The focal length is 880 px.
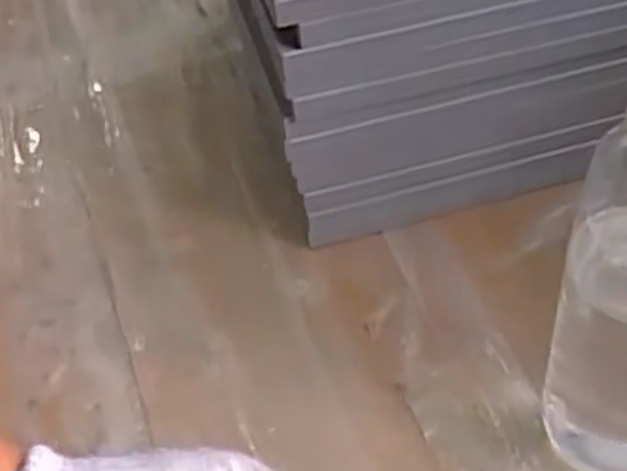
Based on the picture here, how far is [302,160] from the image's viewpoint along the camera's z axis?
15.58 inches

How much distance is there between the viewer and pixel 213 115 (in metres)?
0.480

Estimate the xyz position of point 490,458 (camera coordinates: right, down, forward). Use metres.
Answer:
(0.071, 0.090, 0.354)

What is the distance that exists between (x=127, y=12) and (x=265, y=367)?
320 mm

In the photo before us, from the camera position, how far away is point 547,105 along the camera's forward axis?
0.405m

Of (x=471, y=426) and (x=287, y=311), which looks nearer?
(x=471, y=426)

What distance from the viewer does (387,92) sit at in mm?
373

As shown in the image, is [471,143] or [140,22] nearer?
[471,143]

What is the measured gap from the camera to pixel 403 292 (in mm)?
407

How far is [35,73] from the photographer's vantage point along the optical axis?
0.548 meters

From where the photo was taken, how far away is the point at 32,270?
44.3 cm

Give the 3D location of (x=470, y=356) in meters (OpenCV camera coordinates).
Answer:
(0.068, 0.053, 0.384)

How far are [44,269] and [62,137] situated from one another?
102 millimetres

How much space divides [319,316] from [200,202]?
0.314 ft

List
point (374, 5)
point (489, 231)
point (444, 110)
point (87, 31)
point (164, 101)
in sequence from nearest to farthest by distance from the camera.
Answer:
point (374, 5) < point (444, 110) < point (489, 231) < point (164, 101) < point (87, 31)

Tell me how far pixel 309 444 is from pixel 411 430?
1.68 inches

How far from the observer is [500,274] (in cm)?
41.8

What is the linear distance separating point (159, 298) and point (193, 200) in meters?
0.062

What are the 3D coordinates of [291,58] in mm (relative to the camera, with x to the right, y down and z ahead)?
(-9, -70, 347)

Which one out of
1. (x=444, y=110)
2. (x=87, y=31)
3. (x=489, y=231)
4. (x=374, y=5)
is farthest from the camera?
(x=87, y=31)

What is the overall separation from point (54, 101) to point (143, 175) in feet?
0.307

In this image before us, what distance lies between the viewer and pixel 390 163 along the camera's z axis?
16.06 inches

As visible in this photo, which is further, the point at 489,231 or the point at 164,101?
the point at 164,101
